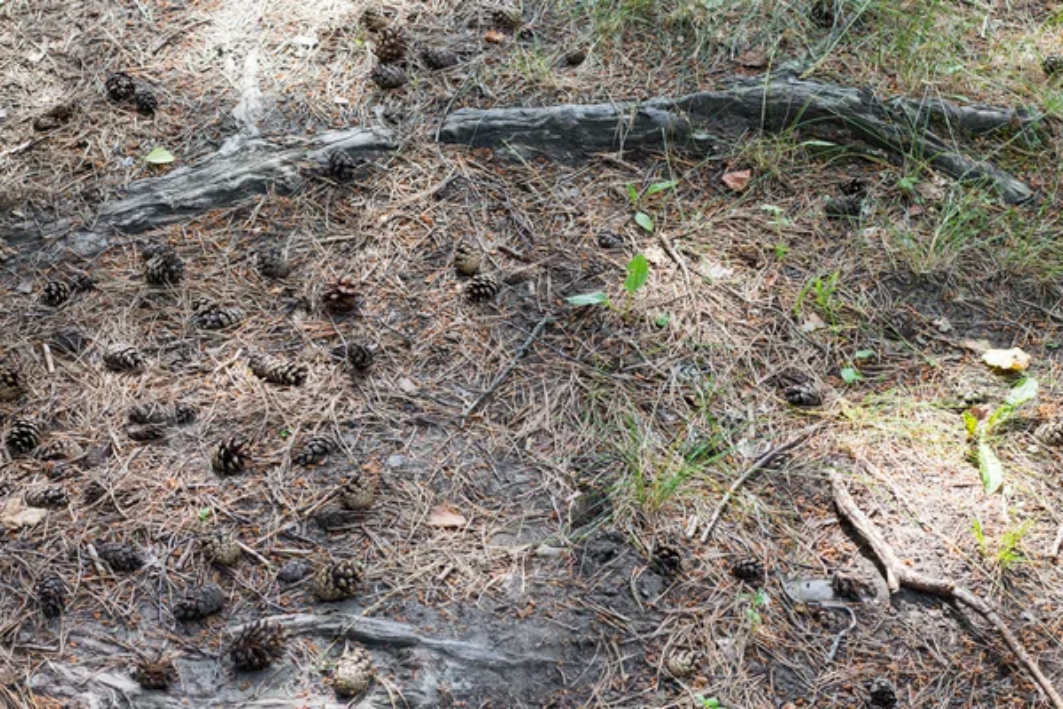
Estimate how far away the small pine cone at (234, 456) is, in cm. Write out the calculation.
Endpoints: (212, 458), (251, 458)
Actual span ~ 10.8 cm
Span in pixels = 251 - 212 = 39 px
Focal length ~ 900 px
Distance = focal length * actual span / span in pixels = 900 * 10.8 / 39 = 249.2 cm
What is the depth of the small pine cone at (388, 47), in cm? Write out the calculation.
Endpoints: (391, 27), (391, 63)
Actual span ~ 14.6 cm
Span in pixels = 63 - 27 = 36 px
Distance = focal length * actual span / span in pixels = 900 * 14.6 / 36 = 365.0 cm
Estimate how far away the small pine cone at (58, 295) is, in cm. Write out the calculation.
Endpoints: (41, 294), (71, 294)
Actual span ~ 10.0 cm
Span in pixels = 71 - 41 = 30 px
Distance = focal length * actual span / span in pixels = 900 * 10.0 / 30 = 300.0 cm
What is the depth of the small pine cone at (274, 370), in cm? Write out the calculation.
Endpoints: (248, 363), (306, 379)
Actual span ~ 18.1 cm
Span in pixels = sqrt((306 - 248)**2 + (379 - 363)**2) = 60 px
Distance = focal length * actual span / span in pixels = 900 * 18.1 / 60 = 271.5 cm
